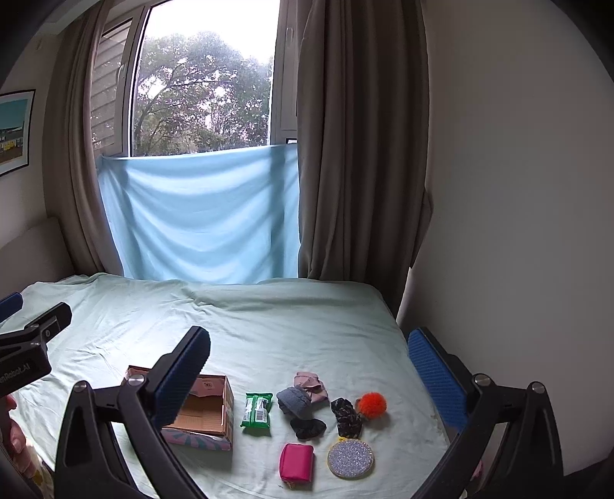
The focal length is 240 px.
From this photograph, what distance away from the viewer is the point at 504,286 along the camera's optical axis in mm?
468

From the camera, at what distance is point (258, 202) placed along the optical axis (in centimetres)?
110.2

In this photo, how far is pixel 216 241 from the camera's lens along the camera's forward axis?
1.152 metres

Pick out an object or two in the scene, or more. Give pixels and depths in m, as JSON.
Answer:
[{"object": "pink cloth", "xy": [311, 384], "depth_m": 0.548}, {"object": "dark patterned scrunchie", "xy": [346, 417], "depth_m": 0.456}, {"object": "grey sock", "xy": [294, 401], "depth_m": 0.473}, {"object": "glittery round disc", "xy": [350, 459], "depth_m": 0.374}, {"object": "pink pouch", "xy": [296, 461], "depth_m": 0.352}, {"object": "green packet", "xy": [258, 410], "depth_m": 0.478}]

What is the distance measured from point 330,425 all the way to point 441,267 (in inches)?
26.40

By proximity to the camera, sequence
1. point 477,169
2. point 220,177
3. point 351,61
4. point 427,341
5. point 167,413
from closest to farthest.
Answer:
point 167,413
point 427,341
point 477,169
point 351,61
point 220,177

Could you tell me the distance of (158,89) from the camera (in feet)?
2.852

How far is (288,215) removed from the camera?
113.8cm

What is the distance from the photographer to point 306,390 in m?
0.539

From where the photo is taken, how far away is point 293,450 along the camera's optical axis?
1.246 feet

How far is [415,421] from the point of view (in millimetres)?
444

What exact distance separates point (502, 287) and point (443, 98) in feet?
2.402

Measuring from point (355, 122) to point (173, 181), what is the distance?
2.929ft

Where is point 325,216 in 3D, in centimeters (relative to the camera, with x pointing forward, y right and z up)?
(91.5, 8.3, 16.1)

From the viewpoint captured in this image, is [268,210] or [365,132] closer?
[365,132]

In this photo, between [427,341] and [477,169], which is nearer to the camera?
[427,341]

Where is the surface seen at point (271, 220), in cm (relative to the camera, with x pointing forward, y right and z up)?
(114.3, -16.0, 18.4)

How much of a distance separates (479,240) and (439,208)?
0.259 meters
